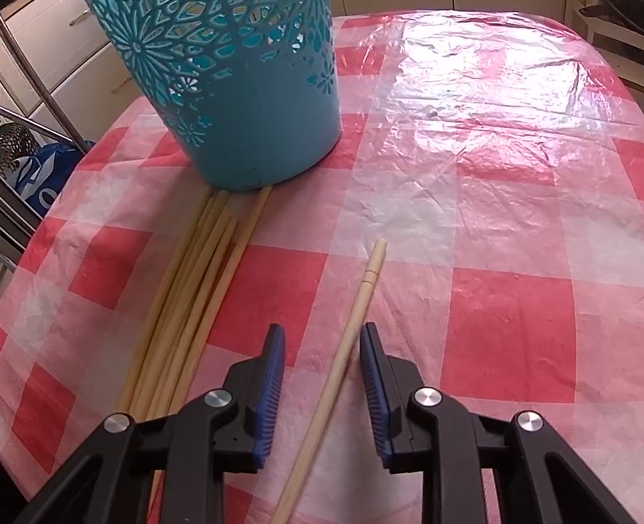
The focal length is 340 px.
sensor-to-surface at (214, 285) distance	163 millimetres.
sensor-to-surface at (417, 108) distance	200 millimetres.
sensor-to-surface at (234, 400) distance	76 millimetres.
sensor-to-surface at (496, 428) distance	67 millimetres.
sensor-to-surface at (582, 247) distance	126 millimetres.
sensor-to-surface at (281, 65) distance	130 millimetres.
